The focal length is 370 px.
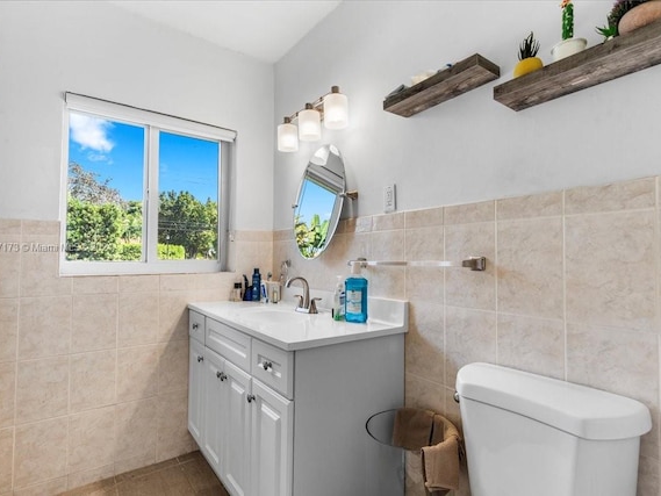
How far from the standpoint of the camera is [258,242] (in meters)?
2.42

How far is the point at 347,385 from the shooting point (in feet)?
4.30

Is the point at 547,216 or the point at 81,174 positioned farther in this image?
the point at 81,174

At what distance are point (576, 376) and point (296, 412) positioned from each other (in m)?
0.83

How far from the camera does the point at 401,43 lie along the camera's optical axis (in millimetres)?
1594

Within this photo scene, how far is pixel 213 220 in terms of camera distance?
7.86ft

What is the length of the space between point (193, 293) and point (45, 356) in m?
0.72

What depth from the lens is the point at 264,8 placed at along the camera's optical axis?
200 centimetres

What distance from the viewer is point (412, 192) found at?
1507mm

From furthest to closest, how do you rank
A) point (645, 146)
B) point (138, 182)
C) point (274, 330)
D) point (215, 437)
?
point (138, 182) > point (215, 437) > point (274, 330) > point (645, 146)

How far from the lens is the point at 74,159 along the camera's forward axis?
6.42 ft

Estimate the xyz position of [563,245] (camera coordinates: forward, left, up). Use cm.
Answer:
(105, -67, 1)

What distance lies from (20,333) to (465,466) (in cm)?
198

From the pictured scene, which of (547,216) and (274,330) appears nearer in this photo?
(547,216)

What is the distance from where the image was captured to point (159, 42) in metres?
2.13

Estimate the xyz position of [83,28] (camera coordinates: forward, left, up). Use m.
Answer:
(1.91, 1.26, 1.12)

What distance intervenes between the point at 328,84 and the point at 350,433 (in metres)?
1.71

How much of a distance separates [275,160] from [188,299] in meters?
1.03

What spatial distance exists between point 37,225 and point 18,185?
0.20 m

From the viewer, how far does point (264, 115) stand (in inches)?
97.7

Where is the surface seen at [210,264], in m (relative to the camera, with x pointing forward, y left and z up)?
(2.35, 0.75, -0.10)

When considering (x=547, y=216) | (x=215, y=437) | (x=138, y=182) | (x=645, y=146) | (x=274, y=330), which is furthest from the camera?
(x=138, y=182)
